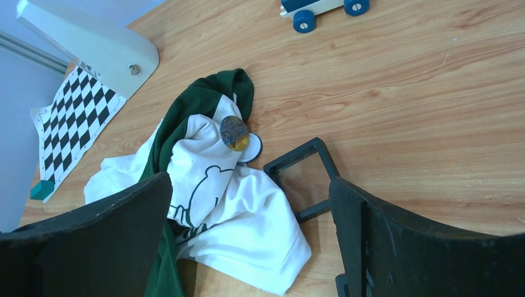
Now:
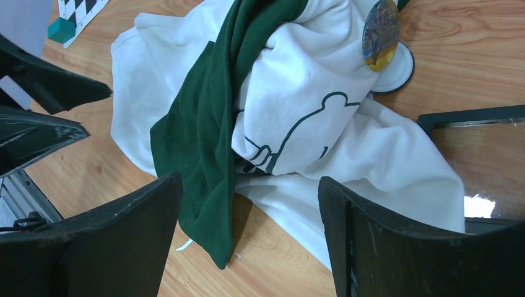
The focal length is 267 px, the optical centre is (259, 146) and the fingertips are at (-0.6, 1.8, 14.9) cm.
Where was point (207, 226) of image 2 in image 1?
[164, 291]
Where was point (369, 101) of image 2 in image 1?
[243, 168]
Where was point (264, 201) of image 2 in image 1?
[199, 253]
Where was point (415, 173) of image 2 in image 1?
[263, 195]
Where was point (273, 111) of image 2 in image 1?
[180, 185]
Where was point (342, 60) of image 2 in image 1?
[214, 150]
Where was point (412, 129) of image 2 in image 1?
[258, 173]
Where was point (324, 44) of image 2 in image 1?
[203, 145]
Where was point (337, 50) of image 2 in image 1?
[211, 146]
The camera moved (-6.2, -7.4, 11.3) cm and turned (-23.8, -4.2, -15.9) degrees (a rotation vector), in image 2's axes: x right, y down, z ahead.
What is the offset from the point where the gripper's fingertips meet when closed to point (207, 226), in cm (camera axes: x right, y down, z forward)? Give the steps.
In image 1: (164, 291)
Lens distortion: small
Without the rotation = (164, 291) rotated by (23.8, 4.2, 15.9) degrees = (177, 143)
Parallax in y = 143 − 226 = -83 px
Pixels from centre = 143 − 146 = -3 px
Depth = (focal length × move down − pixels from centre × move ahead) / parallax = (267 × (-7.4) − (-3) × 11.3) / (-83) = (-1975.8 − (-33.9)) / (-83) = -1941.9 / (-83) = 23.4 cm
Right of the camera = (x − centre x) × depth / focal length = (207 − 259) × 23.4 / 267 = -4.6 cm
Down from the camera = (y − centre y) × depth / focal length = (226 − 146) × 23.4 / 267 = 7.0 cm
From the fingertips = (right, down, depth) − fingertips = (-4.6, 7.0, 23.4) − (-0.6, 1.8, 14.9) = (-4.0, 5.2, 8.5) cm
Is that point where the fingertips would close? no
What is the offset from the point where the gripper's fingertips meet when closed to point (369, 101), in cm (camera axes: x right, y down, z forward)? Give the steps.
In image 1: (243, 168)
Lens distortion: small
Without the rotation = (243, 168) rotated by (23.8, 4.2, 15.9) degrees = (273, 52)
Parallax in x = 273 − 369 = -96 px
Pixels from centre = 273 − 259 = 14 px
Depth = (focal length × move right − pixels from centre × move ahead) / parallax = (267 × (-6.2) − 14 × 11.3) / (-96) = (-1655.4 − 158.2) / (-96) = -1813.6 / (-96) = 18.9 cm
Right of the camera = (x − centre x) × depth / focal length = (369 − 259) × 18.9 / 267 = 7.8 cm
Down from the camera = (y − centre y) × depth / focal length = (101 − 146) × 18.9 / 267 = -3.2 cm
From the fingertips = (right, down, depth) − fingertips = (7.8, -3.2, 18.9) − (-0.6, 1.8, 14.9) = (8.4, -5.0, 4.0) cm
Is that point where the fingertips would close? no
